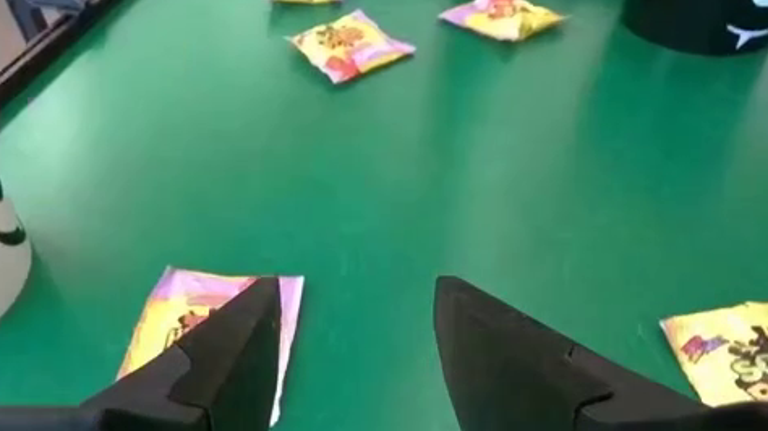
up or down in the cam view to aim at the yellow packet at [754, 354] Down
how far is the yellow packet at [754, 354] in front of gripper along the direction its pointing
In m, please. 0.094 m
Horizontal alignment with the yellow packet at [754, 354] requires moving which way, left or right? Right
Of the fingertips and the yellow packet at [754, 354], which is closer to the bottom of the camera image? The yellow packet at [754, 354]
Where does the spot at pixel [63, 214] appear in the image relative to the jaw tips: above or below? Above
